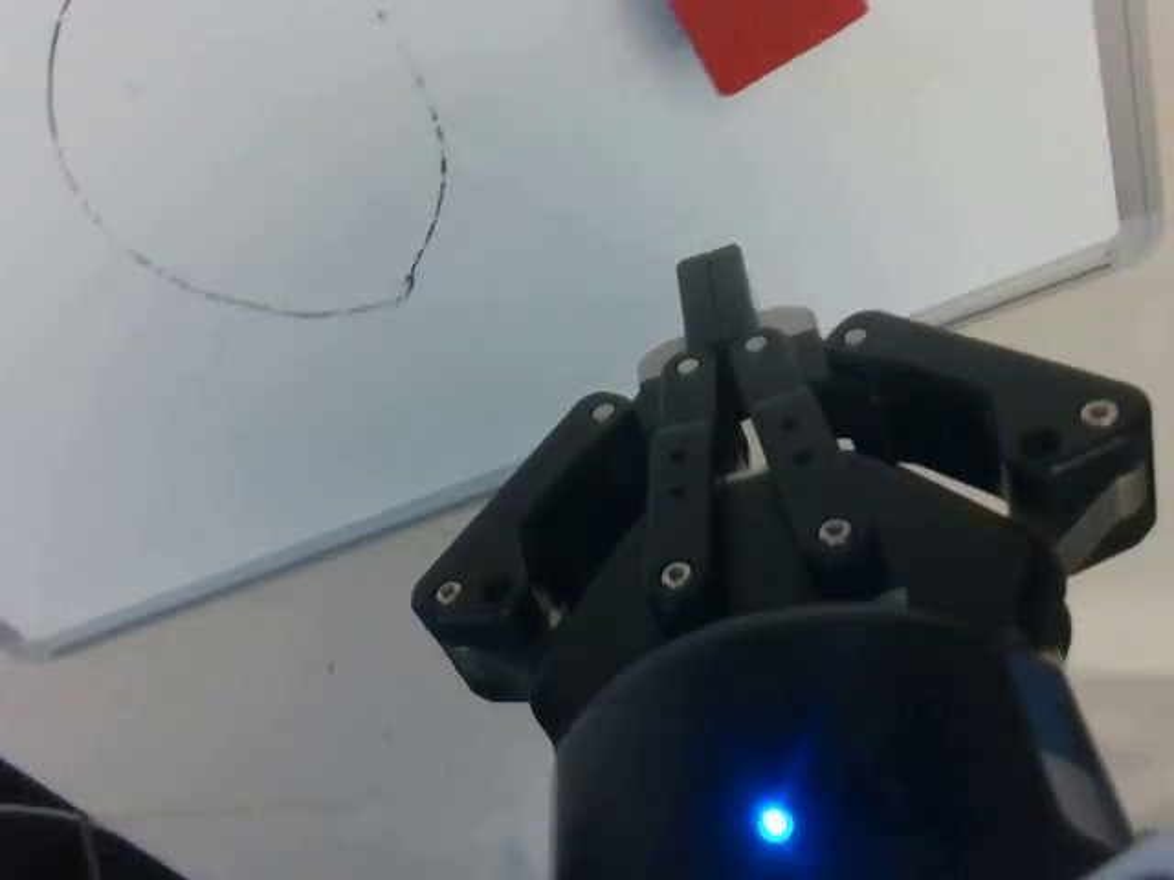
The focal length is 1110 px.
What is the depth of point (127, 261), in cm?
43.3
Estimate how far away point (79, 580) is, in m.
0.566
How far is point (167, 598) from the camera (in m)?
0.579
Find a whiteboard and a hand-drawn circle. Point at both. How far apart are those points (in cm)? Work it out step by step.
Whiteboard: pixel (221, 459), depth ~ 51.1 cm
Hand-drawn circle: pixel (241, 167), depth ~ 40.7 cm
Offset across the image ~ 11.4 cm
Depth offset = 51.1 - 40.7 = 10.4 cm
Total distance = sqrt(offset across the image**2 + depth offset**2) = sqrt(11.4**2 + 10.4**2) = 15.4 cm
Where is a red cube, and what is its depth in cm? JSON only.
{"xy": [764, 35], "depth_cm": 33.0}
